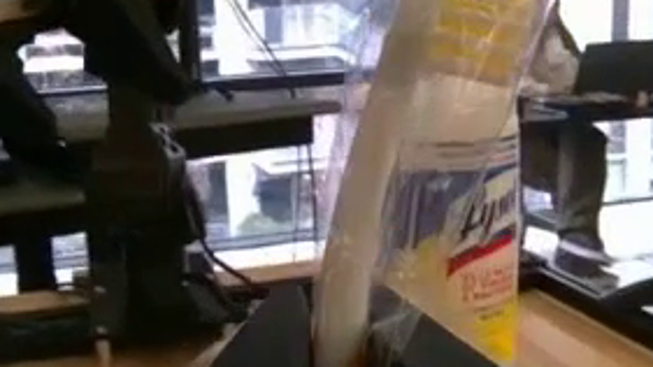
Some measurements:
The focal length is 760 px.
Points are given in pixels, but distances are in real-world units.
Going straight from pixel (161,249) to pixel (410,228) covers 57.2 centimetres.
Going straight from pixel (400,358) to pixel (493,349) covers 48.9 centimetres.
Going straight from pixel (633,340) to pixel (570,221) covers 243.4 centimetres.
Pixel (161,249) has a depth from the camera of 63.6 centimetres.
Pixel (633,340) is at a depth of 62.0 centimetres.
Ranking pixel (410,228) and pixel (570,221) by depth, the farther comes out as pixel (570,221).
